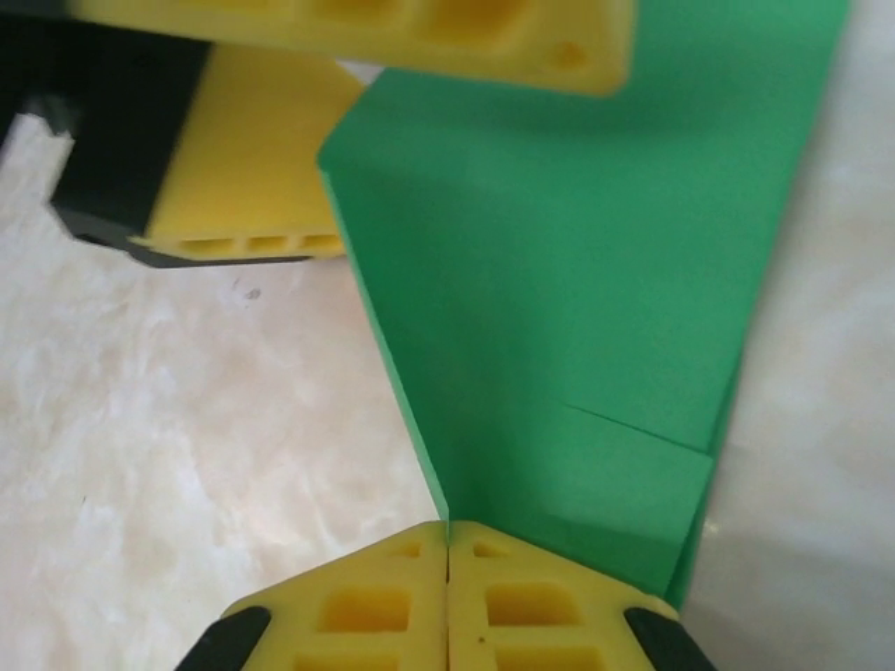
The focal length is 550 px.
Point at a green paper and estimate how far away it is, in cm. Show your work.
Position in the image: (561, 252)
Edges: (327, 181), (754, 299)
Apparent span = √((754 - 327)² + (299 - 181)²) = 443 px
Physical span ≈ 8.2 cm
Depth = focal length × physical span / apparent span = 550 × 8.2 / 443 = 10.2 cm
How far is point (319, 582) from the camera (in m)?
0.07
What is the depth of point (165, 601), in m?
0.13
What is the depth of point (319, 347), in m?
0.14
